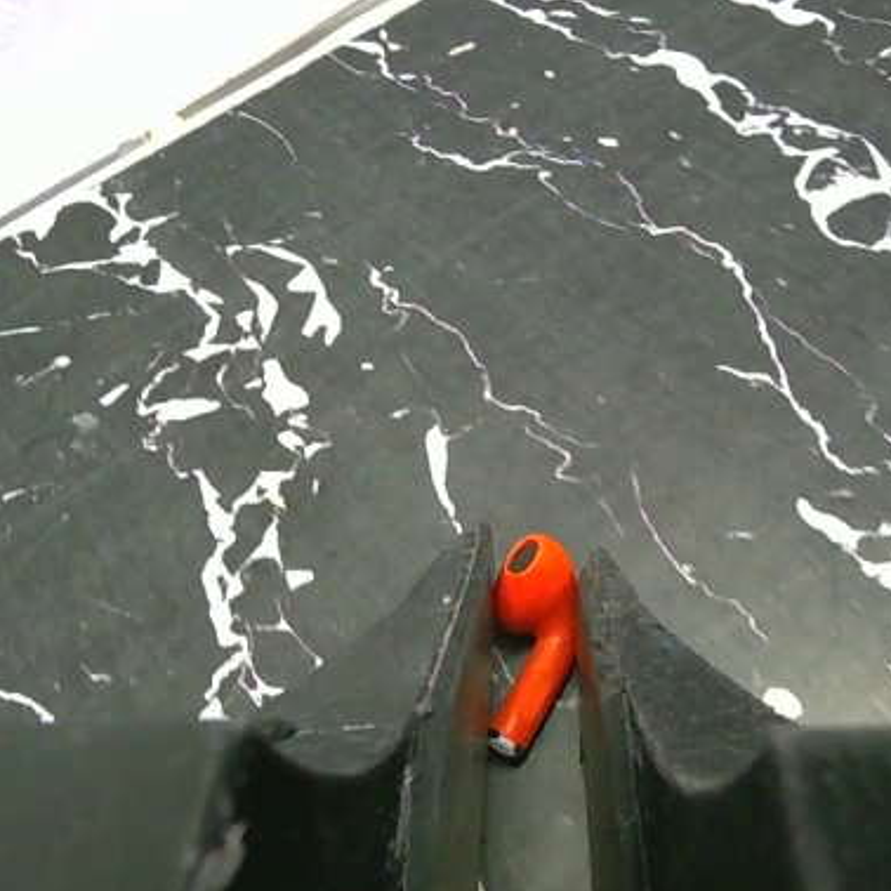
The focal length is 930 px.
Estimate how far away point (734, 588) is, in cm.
15.2
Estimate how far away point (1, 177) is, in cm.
23.1
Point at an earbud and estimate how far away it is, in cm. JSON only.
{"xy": [533, 588], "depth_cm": 14.0}
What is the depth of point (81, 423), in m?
0.185
